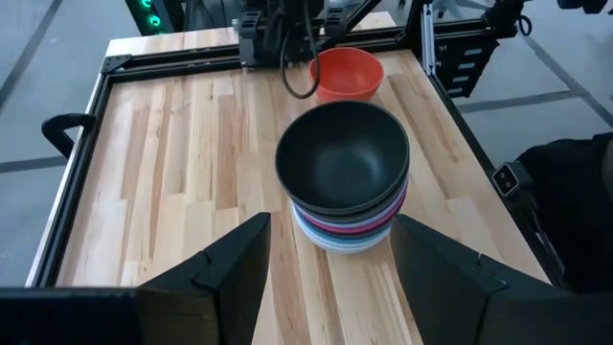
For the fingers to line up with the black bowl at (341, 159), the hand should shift 3.1 cm to the right.
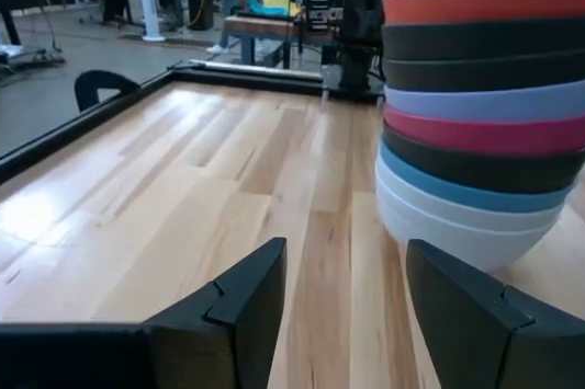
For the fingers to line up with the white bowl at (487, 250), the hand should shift 10.4 cm to the right.
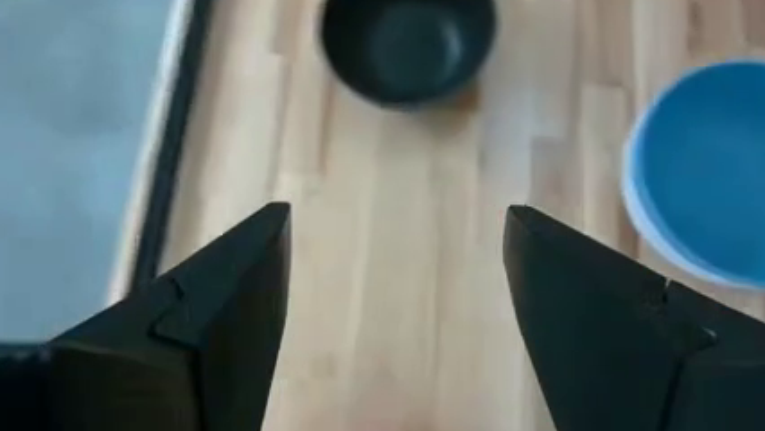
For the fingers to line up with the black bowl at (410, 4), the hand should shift 3.7 cm to the right.
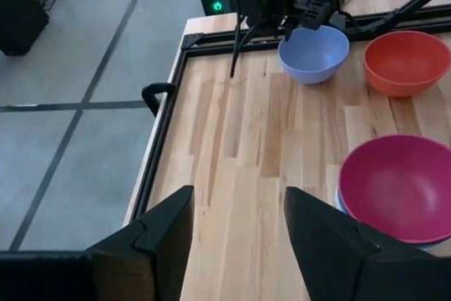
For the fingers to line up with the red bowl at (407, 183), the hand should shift 26.9 cm to the right.
